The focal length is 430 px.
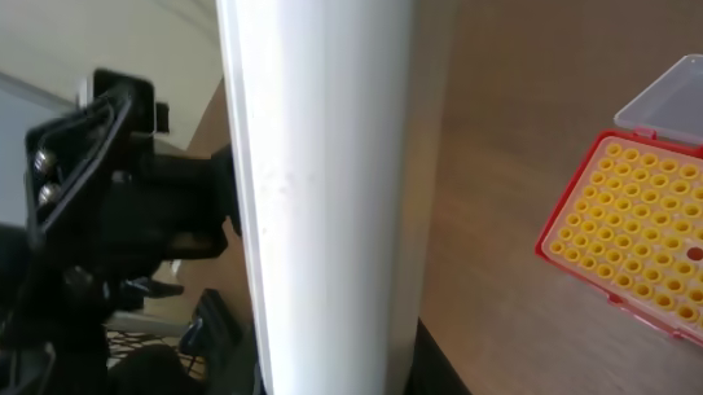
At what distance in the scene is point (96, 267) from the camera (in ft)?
0.739

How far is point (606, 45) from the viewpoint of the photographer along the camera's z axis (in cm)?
32.6

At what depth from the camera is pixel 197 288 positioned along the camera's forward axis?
2.141ft

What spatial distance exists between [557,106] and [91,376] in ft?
1.271

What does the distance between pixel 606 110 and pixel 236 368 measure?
327mm

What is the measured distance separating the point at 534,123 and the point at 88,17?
1.775 meters

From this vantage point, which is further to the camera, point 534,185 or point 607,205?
point 534,185

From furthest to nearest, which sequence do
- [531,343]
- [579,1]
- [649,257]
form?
[579,1] > [531,343] > [649,257]

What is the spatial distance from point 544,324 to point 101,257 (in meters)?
0.282

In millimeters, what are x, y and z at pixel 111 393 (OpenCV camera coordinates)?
(-161, 131, 278)

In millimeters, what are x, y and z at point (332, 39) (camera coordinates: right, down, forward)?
(-2, -18, 47)

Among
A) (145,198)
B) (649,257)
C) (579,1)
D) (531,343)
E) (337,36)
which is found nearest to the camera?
(337,36)

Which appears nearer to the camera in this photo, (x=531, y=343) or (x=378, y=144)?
(x=378, y=144)

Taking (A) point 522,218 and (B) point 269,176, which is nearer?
(B) point 269,176

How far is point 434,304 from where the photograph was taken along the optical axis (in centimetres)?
36.0

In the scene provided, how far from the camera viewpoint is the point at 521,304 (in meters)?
0.312

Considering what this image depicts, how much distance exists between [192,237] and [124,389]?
126 mm

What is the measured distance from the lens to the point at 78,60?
1.594m

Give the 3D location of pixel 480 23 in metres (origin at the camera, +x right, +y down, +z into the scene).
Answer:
(0.127, -0.171, 0.418)

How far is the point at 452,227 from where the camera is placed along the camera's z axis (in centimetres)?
37.1

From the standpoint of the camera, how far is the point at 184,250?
0.254 m

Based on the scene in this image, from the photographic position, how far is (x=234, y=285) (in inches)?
22.84

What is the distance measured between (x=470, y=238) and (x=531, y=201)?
0.056 meters
